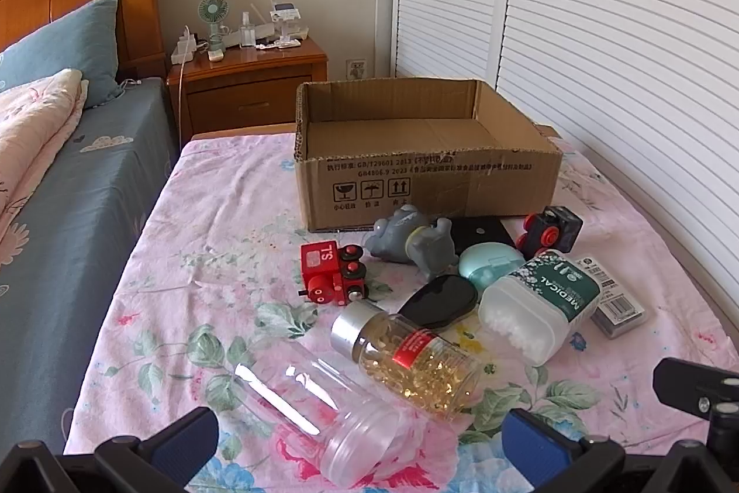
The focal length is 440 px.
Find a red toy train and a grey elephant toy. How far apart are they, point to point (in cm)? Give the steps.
Red toy train: at (334, 273), depth: about 32.5 cm
Grey elephant toy: at (416, 244), depth: about 32.3 cm
Gap across the image: about 6.5 cm
Depth gap = 32.5 - 32.3 = 0.2 cm
Straight-line distance = sqrt(gap across the image^2 + depth gap^2) = sqrt(6.5^2 + 0.2^2) = 6.5 cm
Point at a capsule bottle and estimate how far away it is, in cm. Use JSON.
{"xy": [407, 361], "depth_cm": 24.9}
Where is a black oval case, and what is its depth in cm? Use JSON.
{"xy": [439, 302], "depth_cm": 32.1}
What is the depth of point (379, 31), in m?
1.437
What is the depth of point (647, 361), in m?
0.290
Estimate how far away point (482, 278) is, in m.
0.337
